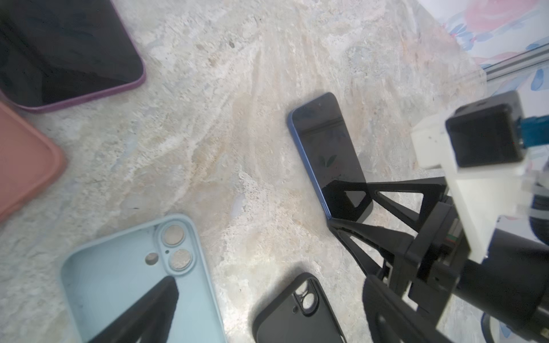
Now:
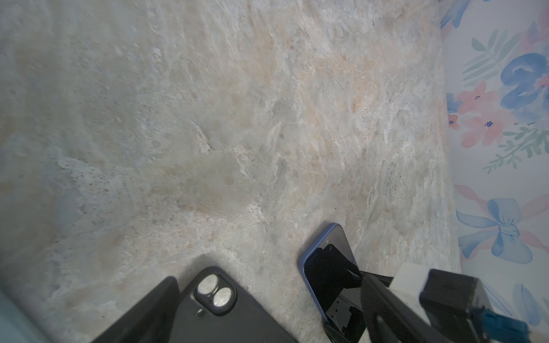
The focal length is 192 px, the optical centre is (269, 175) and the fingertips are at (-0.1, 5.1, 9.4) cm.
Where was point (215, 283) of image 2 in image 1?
[305, 287]
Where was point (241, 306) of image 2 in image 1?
[320, 313]
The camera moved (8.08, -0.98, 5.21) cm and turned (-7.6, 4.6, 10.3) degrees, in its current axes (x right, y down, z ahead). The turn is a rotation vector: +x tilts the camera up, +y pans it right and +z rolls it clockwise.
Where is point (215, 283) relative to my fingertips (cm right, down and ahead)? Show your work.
Match in image 1: (305, 287)
Lens distortion: small
Without the rotation = (305, 287) rotated by (7.6, -4.6, -10.3) degrees = (303, 248)
Shift in x = 303 - 215 = 88 px
Pixels from centre = 303 - 269 = 34 px
Depth = (focal length * move right - pixels from centre * move ahead) / shift = (192 * 8.08 - 34 * 5.21) / 88 = (1551.36 - 177.14) / 88 = 1374.22 / 88 = 15.6 cm
Right of the camera ~ -4.4 cm
Down from the camera ~ 8.2 cm
Offset = (right, down, depth) - fingertips = (-4.4, 8.2, 15.6) - (-0.1, 5.1, 9.4) = (-4.3, 3.1, 6.2) cm
Would closing now pinch that exact spot? no
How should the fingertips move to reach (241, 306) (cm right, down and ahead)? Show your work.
Match in image 1: (320, 313)
Lens distortion: small
Without the rotation = (320, 313) rotated by (7.6, -4.6, -10.3) degrees = (320, 267)
Shift in x = 320 - 241 = 79 px
Pixels from centre = 320 - 269 = 51 px
Depth = (focal length * move right - pixels from centre * move ahead) / shift = (192 * 8.08 - 51 * 5.21) / 79 = (1551.36 - 265.71) / 79 = 1285.65 / 79 = 16.3 cm
Right of the camera ~ -2.4 cm
Down from the camera ~ 10.4 cm
Offset = (right, down, depth) - fingertips = (-2.4, 10.4, 16.3) - (-0.1, 5.1, 9.4) = (-2.3, 5.3, 6.9) cm
Would closing now pinch that exact spot? no
